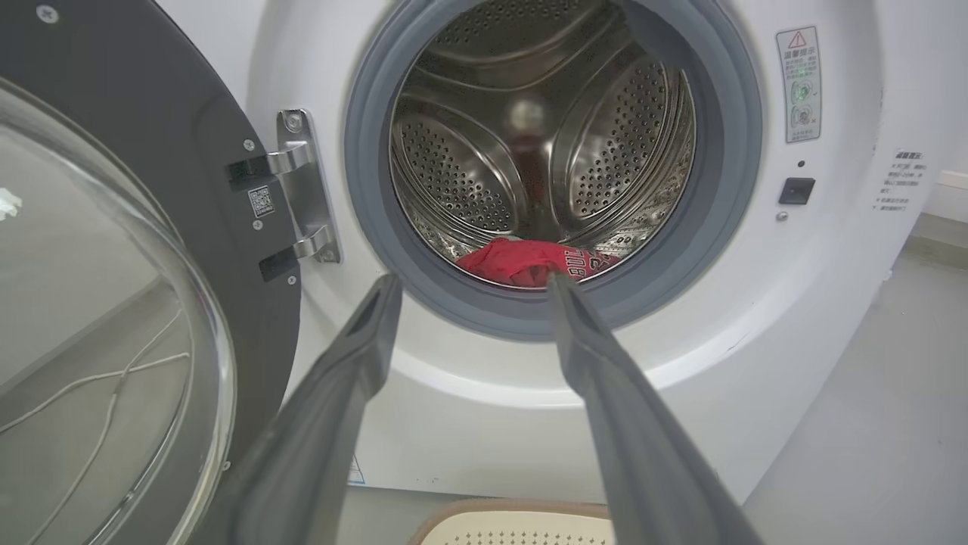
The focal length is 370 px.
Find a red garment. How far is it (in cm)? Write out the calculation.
Pixel: (512, 262)
Edges: (535, 287), (539, 241)
Apparent span = √((539 - 535)² + (287 - 241)²) = 46 px
Physical span ≈ 5.5 cm
Depth = focal length · physical span / apparent span = 370 · 5.5 / 46 = 44.2 cm
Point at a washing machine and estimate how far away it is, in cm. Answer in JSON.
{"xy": [707, 138], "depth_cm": 31.5}
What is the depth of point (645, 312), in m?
0.37
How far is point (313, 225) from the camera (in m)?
0.35
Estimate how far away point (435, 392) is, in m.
0.43
